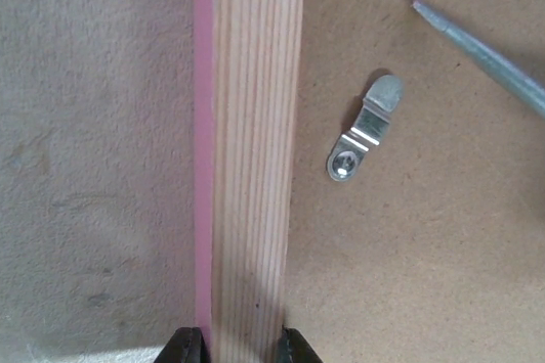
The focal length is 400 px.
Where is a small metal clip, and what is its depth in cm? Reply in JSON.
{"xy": [381, 100], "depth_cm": 8.5}
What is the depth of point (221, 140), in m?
0.07
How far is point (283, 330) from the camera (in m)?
0.09
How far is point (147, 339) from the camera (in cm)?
9.8
